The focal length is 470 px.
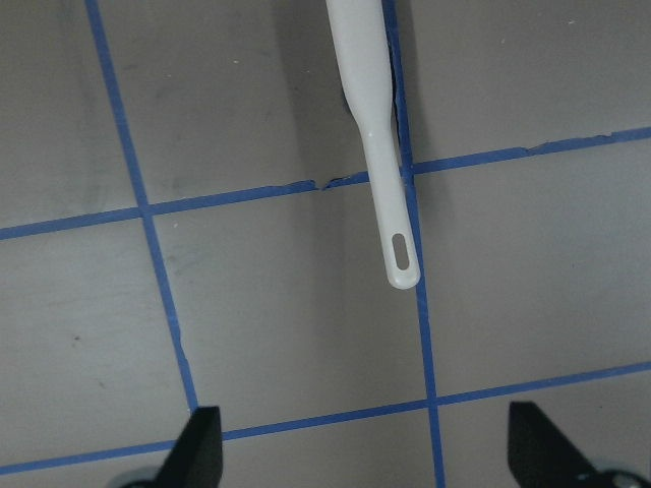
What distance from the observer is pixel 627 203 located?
442 millimetres

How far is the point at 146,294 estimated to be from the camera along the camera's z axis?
1.438ft

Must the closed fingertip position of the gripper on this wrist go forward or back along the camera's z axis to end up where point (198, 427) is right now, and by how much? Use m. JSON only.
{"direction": "back", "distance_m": 0.030}

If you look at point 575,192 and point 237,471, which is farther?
point 237,471

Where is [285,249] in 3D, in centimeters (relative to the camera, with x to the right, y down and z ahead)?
(-4.3, 0.8, 43.5)

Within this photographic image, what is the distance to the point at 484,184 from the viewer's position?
0.430m

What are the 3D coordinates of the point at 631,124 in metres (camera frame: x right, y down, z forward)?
(0.271, -0.105, 0.424)

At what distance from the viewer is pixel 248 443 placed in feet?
1.591

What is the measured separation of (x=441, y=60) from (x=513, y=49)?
2.44 inches

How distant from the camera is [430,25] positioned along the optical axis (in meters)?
0.393

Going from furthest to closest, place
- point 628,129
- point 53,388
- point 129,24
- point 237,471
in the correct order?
point 237,471
point 53,388
point 628,129
point 129,24

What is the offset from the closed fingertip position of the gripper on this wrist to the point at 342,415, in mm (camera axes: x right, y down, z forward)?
(0, 119, 323)

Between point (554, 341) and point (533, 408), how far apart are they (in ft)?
1.239

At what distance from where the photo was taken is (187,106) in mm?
399

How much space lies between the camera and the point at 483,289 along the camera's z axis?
456 mm

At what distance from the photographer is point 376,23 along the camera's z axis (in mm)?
344

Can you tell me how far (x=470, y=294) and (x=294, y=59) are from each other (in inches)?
10.65

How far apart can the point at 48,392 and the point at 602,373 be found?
0.561 meters

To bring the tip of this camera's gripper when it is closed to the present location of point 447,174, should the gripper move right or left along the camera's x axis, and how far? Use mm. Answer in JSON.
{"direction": "right", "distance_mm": 94}

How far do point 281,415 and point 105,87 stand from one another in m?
0.346

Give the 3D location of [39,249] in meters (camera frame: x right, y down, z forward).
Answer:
(-0.263, 0.008, 0.422)

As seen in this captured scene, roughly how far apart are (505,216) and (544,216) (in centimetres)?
3.8

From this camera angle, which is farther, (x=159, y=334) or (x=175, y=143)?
(x=159, y=334)

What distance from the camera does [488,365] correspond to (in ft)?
1.568

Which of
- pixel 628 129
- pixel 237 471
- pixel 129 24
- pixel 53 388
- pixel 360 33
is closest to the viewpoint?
pixel 360 33

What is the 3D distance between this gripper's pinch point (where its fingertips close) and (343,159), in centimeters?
29.0

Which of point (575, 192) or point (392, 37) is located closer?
point (392, 37)
